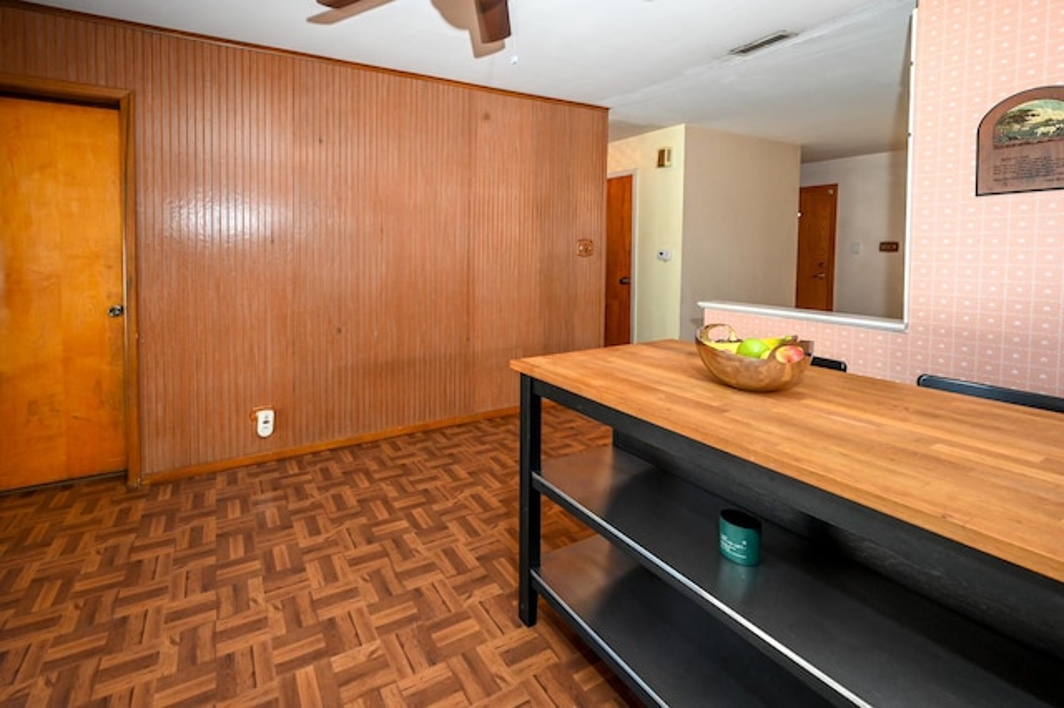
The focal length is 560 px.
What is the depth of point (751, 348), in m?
1.424
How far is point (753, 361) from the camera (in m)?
1.381
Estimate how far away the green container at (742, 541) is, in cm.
131.3
